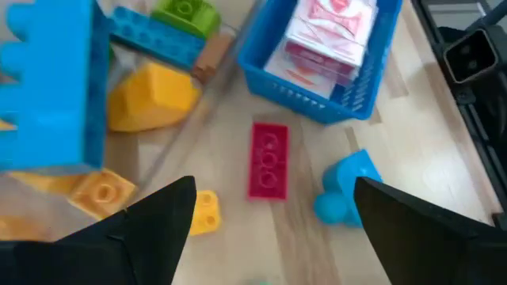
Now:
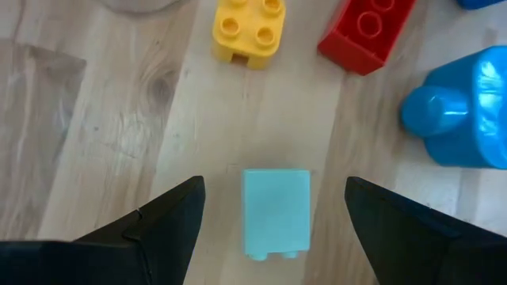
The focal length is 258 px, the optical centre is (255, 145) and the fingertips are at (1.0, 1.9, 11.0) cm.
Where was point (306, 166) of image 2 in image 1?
[270, 275]
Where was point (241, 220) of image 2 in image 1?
out of view
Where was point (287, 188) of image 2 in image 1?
out of view
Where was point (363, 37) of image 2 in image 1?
[268, 188]
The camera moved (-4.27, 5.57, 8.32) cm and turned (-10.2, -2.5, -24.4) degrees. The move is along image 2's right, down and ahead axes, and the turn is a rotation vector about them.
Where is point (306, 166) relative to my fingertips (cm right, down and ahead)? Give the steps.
Same point in image 1: (270, 275)
Lens distortion: small
Without the rotation = (270, 275) rotated by (10.2, 2.5, 24.4) degrees = (238, 220)
Parallax in x = 238 − 306 = -68 px
Pixels from centre = 238 − 255 = -17 px
Depth = (focal length × move right − pixels from centre × move ahead) ÷ parallax = (258 × (-4.27) − (-17) × 8.32) ÷ (-68) = (-1101.66 − (-141.44)) ÷ (-68) = -960.22 ÷ (-68) = 14.1 cm
Right of the camera = (x − centre x) × depth ÷ focal length = (306 − 255) × 14.1 ÷ 258 = 2.8 cm
Down from the camera = (y − centre y) × depth ÷ focal length = (166 − 145) × 14.1 ÷ 258 = 1.1 cm
Offset = (right, down, depth) − fingertips = (2.8, 1.1, 14.1) − (1.0, 1.9, 11.0) = (1.8, -0.8, 3.1) cm
Between the fingers? no
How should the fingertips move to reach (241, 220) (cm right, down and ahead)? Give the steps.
Same point in image 1: out of view, so can't triangulate
Depth by eye ≈ 13.5 cm
Right of the camera = (x − centre x) × depth ÷ focal length = (241 − 255) × 13.5 ÷ 258 = -0.7 cm
Down from the camera = (y − centre y) × depth ÷ focal length = (220 − 145) × 13.5 ÷ 258 = 3.9 cm
Offset = (right, down, depth) − fingertips = (-0.7, 3.9, 13.5) − (1.0, 1.9, 11.0) = (-1.7, 2.0, 2.5) cm
Between the fingers? no
